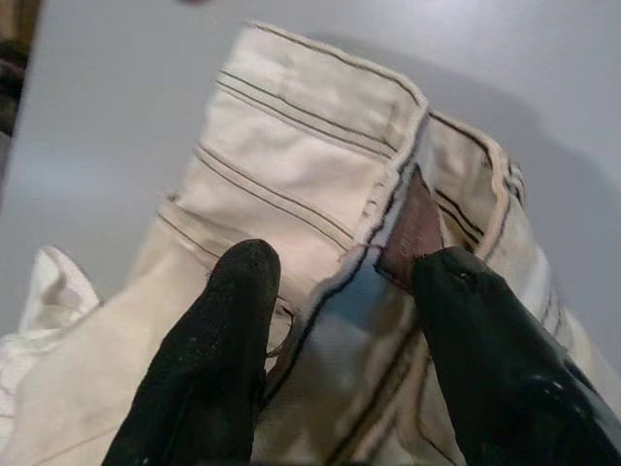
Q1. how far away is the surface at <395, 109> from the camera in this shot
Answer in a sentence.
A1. The surface at <395, 109> has a depth from the camera of 12.8 cm.

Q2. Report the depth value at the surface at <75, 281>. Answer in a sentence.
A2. The estimated depth of the surface at <75, 281> from the camera is 34.4 cm.

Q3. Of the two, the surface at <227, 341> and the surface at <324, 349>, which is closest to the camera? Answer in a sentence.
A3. Depth-wise, of the surface at <227, 341> and the surface at <324, 349>, the nearer is the surface at <227, 341>.

